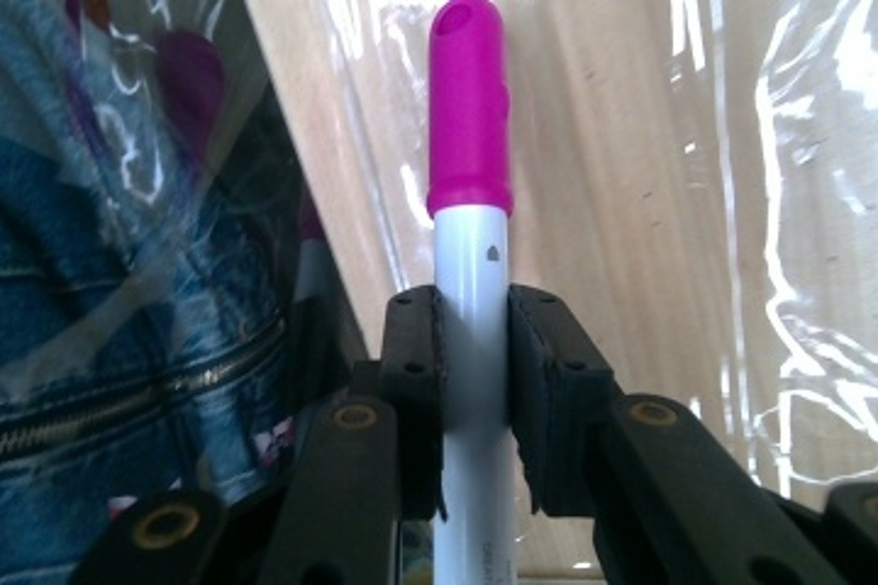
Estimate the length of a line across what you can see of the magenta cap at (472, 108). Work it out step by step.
Physical size ≈ 1.8 cm
Edge pixels: (430, 108), (508, 108)
Size in the image = 508 − 430 = 78 px
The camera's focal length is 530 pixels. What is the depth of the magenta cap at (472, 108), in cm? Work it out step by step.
Distance = focal length × physical size / size in the image = 530 × 1.8 / 78 = 12.2 cm
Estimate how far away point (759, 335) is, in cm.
15.2
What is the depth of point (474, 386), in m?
0.095
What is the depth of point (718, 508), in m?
0.054
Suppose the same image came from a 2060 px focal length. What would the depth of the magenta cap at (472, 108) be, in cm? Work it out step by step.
Distance = focal length × physical size / size in the image = 2060 × 1.8 / 78 = 47.5 cm
